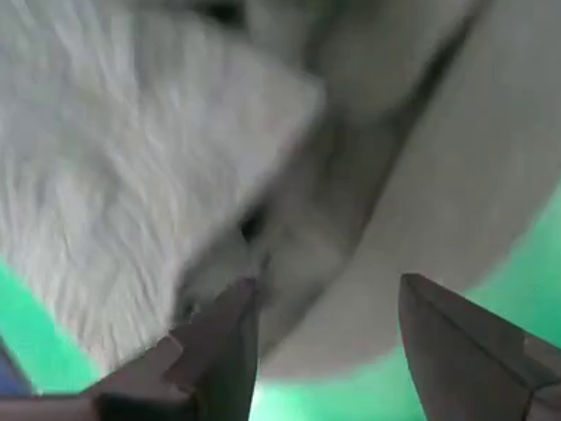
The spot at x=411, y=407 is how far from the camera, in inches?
about 9.8 in
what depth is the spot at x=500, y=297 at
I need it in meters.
about 0.215 m
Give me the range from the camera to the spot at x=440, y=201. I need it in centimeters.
about 20.7 cm
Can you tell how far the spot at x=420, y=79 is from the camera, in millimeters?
about 194 mm
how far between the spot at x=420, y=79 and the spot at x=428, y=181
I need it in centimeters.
about 4.4 cm
